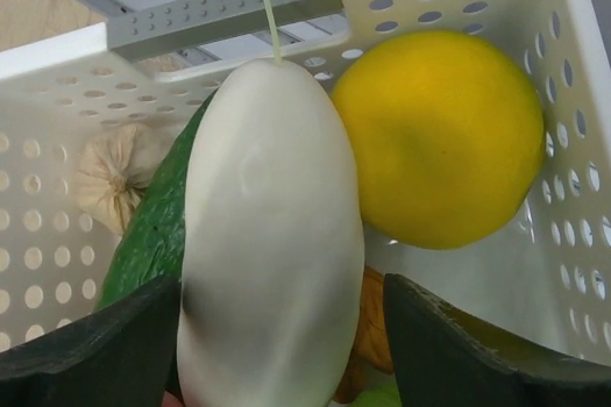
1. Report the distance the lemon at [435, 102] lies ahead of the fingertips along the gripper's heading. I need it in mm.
Around 37 millimeters.
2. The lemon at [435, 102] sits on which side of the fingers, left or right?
Right.
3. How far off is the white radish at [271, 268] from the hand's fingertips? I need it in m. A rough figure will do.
Around 0.01 meters.
